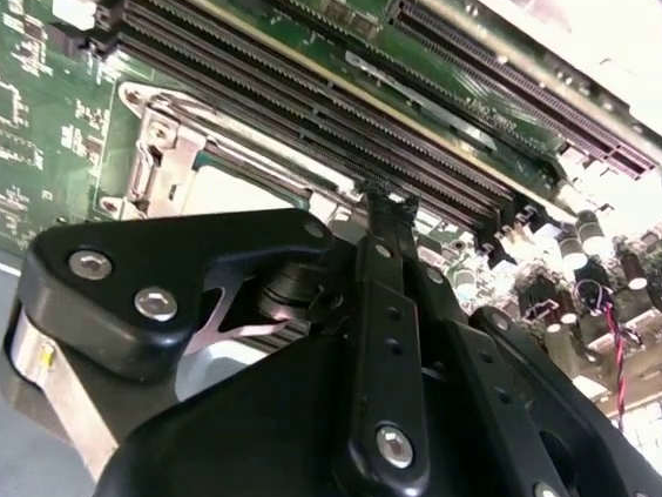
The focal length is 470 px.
Input: How far is point (309, 462) from point (436, 418)? Use millimeters. Roughly is fine. Digits only.
Output: 27
Input: Tell me: point (309, 462) or point (522, 276), which is nearer the camera?
Output: point (309, 462)
Input: Relative to the camera, is point (436, 418) farther off than point (582, 26)? Return a boolean.
Output: true
Input: From where the camera sits, does point (601, 420) lie nearer than point (100, 353)? Return a boolean.
Output: false
Input: Depth of point (450, 450) from the viewer? Use millimeters. Roughly is fine. Digits only.
Output: 74
Input: How far is point (522, 276) away from point (100, 353)? Use millimeters. Roughly is fine. Digits only.
Output: 159
Input: Work out how far point (582, 26) is from point (601, 420). Use millimeters. Roughly is fine. Digits only.
Output: 76
